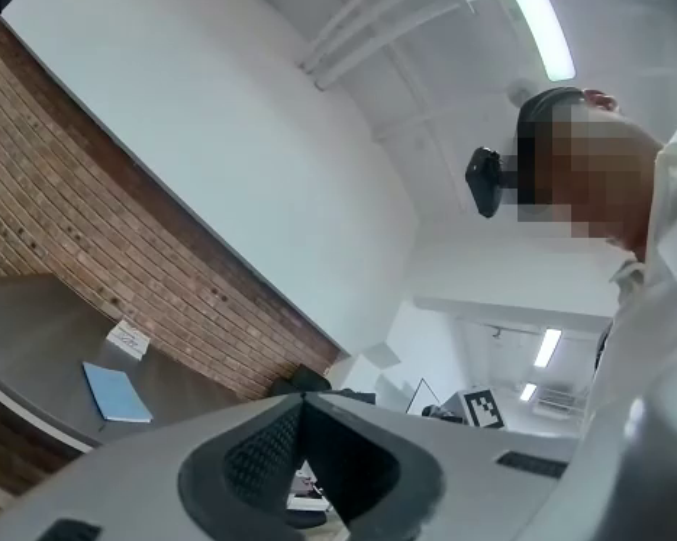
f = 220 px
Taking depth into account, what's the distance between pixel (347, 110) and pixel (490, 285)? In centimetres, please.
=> 173.3 cm
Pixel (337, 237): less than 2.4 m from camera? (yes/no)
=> yes
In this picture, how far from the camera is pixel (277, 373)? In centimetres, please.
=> 135.4 cm
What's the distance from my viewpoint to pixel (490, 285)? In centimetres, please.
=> 155.5 cm
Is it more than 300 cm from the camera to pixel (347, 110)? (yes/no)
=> no
